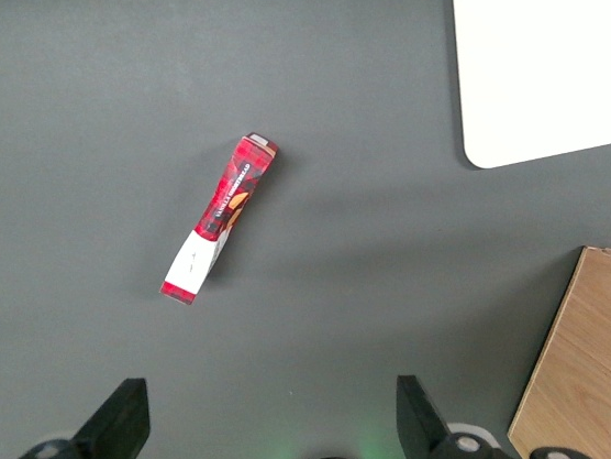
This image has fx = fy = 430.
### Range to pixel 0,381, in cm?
63.2 centimetres.

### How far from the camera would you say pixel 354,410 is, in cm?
68.7 centimetres.

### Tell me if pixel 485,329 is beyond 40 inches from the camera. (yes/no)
No.

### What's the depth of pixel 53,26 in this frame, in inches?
20.0 inches.

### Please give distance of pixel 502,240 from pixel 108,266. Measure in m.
0.565 metres.

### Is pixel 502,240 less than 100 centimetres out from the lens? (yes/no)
Yes.

